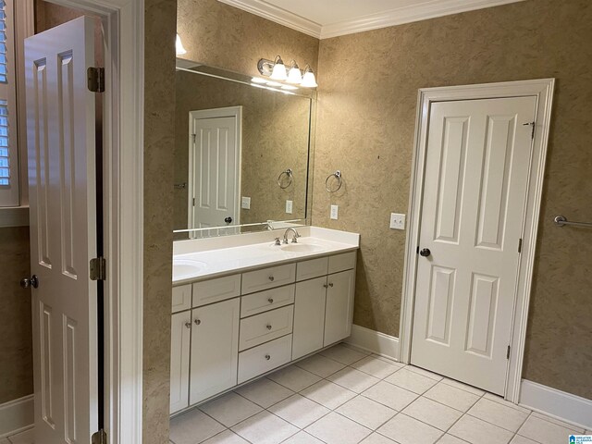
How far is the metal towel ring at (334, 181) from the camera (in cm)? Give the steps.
Opposite edges: (335, 170), (335, 192)
Real size ≈ 18.4 cm
Apparent size = 192 − 170 = 22 px
Focal length ≈ 440 px
Depth = focal length × real size / apparent size = 440 × 18.4 / 22 = 368.0 cm
